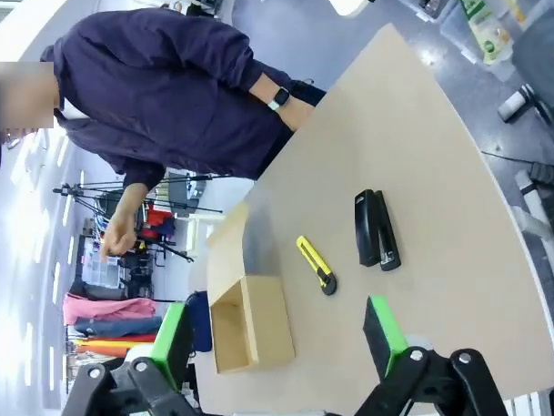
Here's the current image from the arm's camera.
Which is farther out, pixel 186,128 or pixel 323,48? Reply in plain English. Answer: Looks like pixel 323,48.
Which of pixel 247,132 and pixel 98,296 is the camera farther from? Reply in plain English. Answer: Farther: pixel 98,296
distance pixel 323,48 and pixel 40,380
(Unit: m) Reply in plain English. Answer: The distance is about 6.59 m.
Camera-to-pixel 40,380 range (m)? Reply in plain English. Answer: I'd estimate 4.25 m.
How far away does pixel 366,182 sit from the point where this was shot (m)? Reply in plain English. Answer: 0.52 m from the camera.
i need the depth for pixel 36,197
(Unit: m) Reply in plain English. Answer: Maybe 4.34 m.
